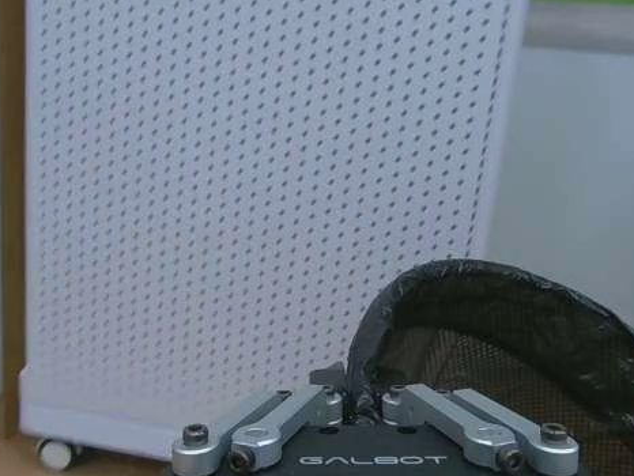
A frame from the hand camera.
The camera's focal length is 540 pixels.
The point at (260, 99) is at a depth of 0.586m.
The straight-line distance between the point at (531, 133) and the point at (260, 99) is 0.660m.
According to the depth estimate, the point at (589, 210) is 1.038m from the camera.
